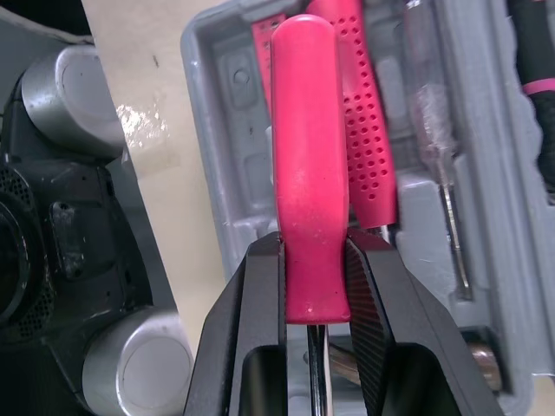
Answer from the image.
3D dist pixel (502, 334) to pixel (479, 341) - 0.010 m
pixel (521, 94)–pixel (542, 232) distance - 0.054 m
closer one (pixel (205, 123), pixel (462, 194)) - Pixel (462, 194)
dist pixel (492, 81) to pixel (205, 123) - 0.122 m
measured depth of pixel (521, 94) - 0.130 m
